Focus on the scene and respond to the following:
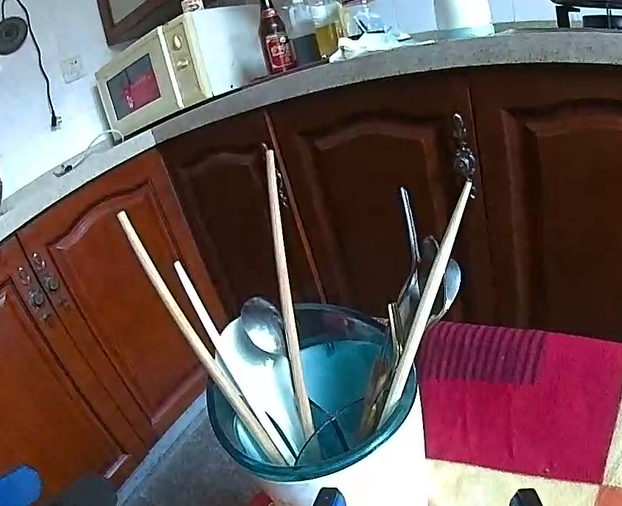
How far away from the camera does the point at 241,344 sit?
275 mm

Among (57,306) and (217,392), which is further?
(57,306)

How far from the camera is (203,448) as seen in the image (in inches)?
45.60

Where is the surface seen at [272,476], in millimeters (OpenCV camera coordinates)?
(-23, 109, 208)

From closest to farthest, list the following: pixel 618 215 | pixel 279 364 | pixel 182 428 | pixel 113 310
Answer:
pixel 279 364, pixel 618 215, pixel 113 310, pixel 182 428

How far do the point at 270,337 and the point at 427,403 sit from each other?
6.07 inches

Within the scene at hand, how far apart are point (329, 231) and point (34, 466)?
0.863 m

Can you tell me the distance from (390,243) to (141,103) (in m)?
0.999

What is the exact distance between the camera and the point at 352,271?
3.157ft

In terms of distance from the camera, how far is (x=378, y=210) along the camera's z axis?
852mm

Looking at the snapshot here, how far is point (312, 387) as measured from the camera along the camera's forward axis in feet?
0.952

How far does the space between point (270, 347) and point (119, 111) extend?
57.15 inches

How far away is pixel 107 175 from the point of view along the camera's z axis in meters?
1.037

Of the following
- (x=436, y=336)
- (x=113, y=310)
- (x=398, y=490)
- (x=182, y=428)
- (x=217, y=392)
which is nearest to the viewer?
(x=398, y=490)

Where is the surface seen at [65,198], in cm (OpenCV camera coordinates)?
(-57.3, -16.4, 95.0)

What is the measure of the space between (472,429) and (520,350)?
7.3 cm

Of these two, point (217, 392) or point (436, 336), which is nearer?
point (217, 392)

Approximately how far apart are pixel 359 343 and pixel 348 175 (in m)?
0.604

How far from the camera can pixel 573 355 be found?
0.291 meters

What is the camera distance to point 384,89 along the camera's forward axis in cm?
72.2

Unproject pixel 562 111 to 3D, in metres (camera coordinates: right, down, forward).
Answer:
(0.337, -0.228, 0.566)

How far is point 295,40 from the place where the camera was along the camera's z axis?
3.648 ft

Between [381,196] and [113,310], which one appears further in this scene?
[113,310]
